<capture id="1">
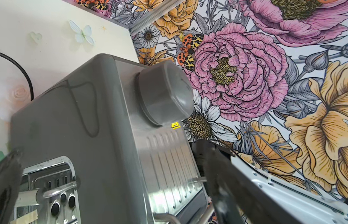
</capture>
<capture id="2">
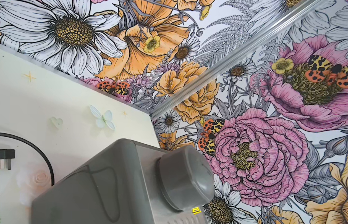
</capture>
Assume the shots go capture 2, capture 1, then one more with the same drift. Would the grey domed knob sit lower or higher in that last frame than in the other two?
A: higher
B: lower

A

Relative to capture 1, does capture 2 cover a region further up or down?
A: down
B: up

B

